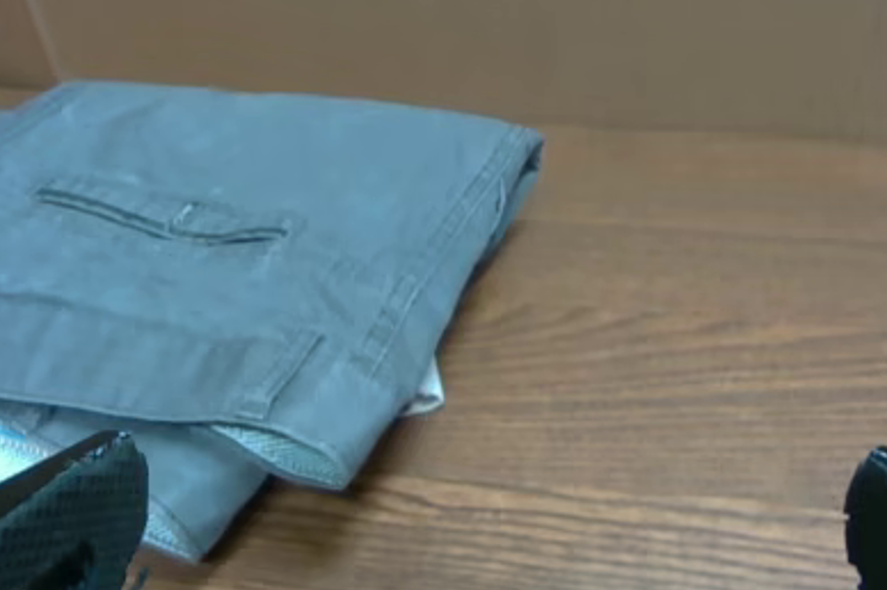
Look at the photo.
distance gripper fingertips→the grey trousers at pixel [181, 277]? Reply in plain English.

Something like 10.0 in.

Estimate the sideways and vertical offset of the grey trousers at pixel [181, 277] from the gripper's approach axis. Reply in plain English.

The gripper should go 5.3 in to the left and 3.5 in down.

